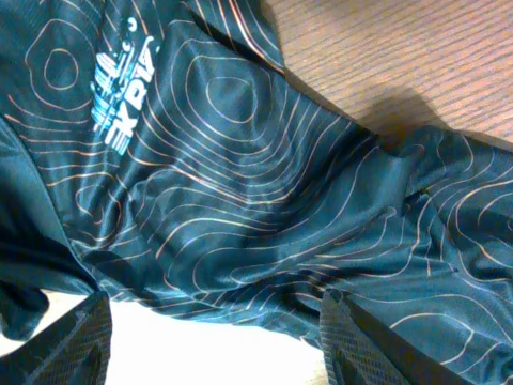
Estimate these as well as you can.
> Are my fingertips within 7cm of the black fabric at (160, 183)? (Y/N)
N
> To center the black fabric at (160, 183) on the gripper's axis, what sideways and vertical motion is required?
3.8cm left, then 2.5cm down
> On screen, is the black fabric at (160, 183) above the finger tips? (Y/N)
Y
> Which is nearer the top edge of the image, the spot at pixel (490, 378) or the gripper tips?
the gripper tips
